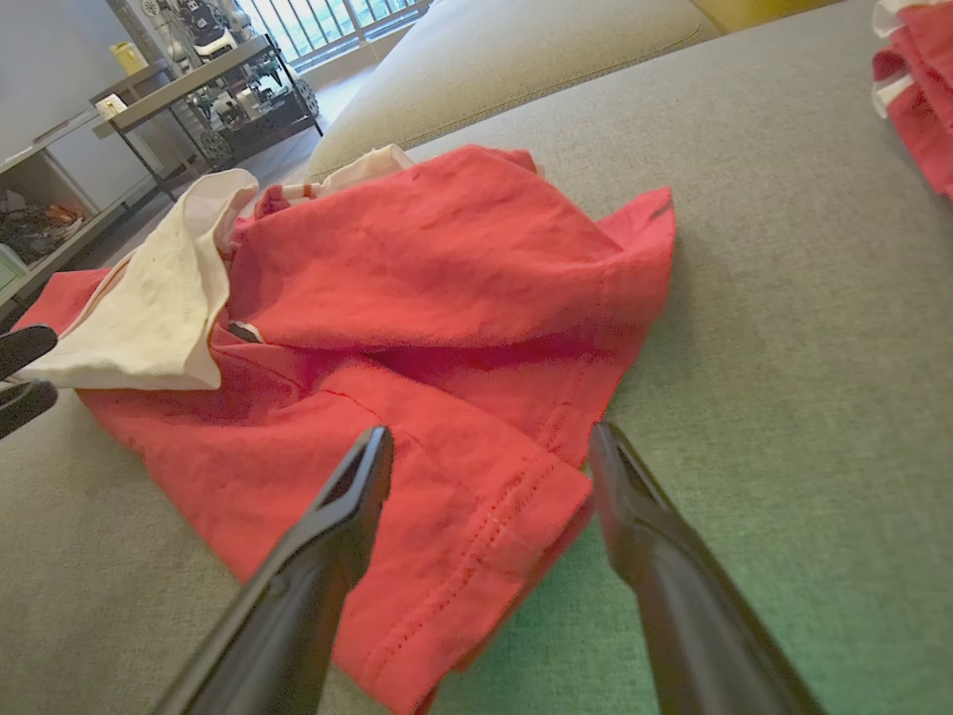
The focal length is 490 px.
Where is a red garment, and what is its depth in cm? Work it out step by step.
Position in the image: (453, 309)
Edges: (233, 571), (568, 202)
Apparent span = √((568 - 233)² + (571 - 202)²) = 498 px
Physical span ≈ 15.9 cm
Distance from the camera = focal length × physical span / apparent span = 490 × 15.9 / 498 = 15.6 cm
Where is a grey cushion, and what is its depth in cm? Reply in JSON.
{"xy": [492, 53], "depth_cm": 61.3}
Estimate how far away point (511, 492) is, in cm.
12.3
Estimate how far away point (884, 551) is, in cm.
10.7
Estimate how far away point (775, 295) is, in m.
0.152
